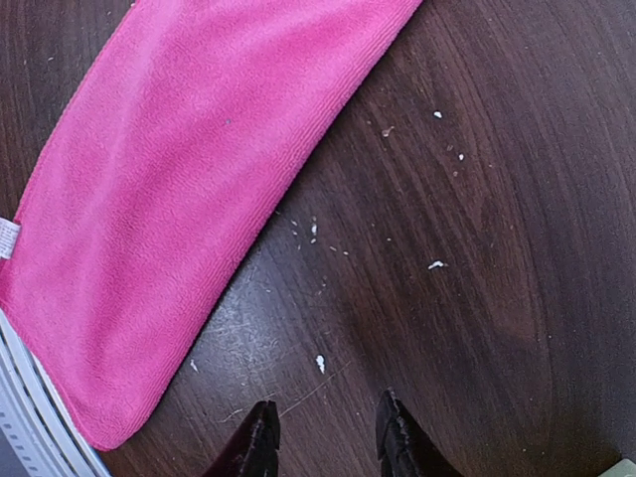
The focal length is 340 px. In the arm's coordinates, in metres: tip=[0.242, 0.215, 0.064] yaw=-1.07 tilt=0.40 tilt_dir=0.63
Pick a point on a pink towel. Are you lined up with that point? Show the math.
Pink towel: pixel (206, 101)
Where the gripper would land: (334, 355)
Offset right in the image ≈ -0.057 m
Offset up in the image ≈ 0.118 m
Image right, in the arm's axes = (cos(yaw), sin(yaw)) = (cos(-1.07), sin(-1.07)) = (0.480, -0.877)
Image up, in the arm's axes = (-sin(yaw), cos(yaw)) = (0.877, 0.480)
Move = offset right × image right + offset up × image up = -0.057 × (0.480, -0.877) + 0.118 × (0.877, 0.480) = (0.076, 0.107) m
Goal = tip + move = (0.242, 0.215) + (0.076, 0.107) = (0.318, 0.322) m
Distance to move = √(0.076² + 0.107²) = 0.131 m
Lined up (within 0.02 m)? 0.131 ≥ 0.02, so no
